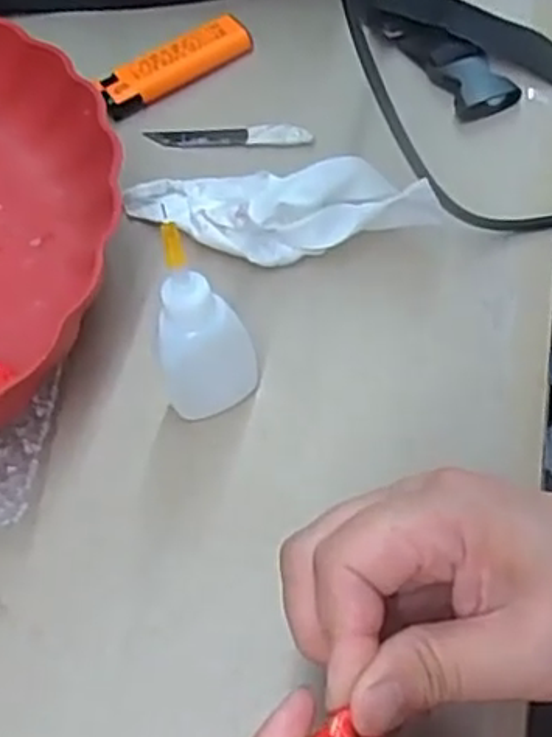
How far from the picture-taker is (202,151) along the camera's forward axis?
0.43 m

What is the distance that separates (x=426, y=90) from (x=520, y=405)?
177mm

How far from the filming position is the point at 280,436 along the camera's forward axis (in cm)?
33.9

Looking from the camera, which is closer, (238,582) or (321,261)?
(238,582)

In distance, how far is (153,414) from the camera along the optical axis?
0.35 meters

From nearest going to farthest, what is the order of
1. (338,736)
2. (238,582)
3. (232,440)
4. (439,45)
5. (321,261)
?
(338,736)
(238,582)
(232,440)
(321,261)
(439,45)

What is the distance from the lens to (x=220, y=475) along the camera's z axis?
332 mm

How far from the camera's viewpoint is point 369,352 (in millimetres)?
357

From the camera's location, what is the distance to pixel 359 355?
357mm

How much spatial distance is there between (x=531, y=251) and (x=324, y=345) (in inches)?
3.94

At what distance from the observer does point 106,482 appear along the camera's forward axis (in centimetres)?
33.5

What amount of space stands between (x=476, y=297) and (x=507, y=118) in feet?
0.35

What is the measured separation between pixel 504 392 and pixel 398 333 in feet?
0.16

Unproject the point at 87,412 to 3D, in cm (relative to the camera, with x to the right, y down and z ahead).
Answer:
(-7.1, 1.6, 35.5)

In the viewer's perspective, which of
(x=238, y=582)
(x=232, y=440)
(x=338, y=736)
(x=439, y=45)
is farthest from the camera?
(x=439, y=45)

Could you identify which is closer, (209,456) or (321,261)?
(209,456)

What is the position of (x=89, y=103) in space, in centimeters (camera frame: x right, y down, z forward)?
(-7.8, -11.1, 38.1)

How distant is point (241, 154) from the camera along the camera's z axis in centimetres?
42.3

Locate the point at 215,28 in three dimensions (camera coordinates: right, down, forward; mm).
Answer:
(-30, -171, 451)

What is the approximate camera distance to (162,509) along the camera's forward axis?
0.33 meters

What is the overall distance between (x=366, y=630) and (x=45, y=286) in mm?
212

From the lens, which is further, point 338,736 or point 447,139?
point 447,139

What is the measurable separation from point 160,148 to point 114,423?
0.498 ft
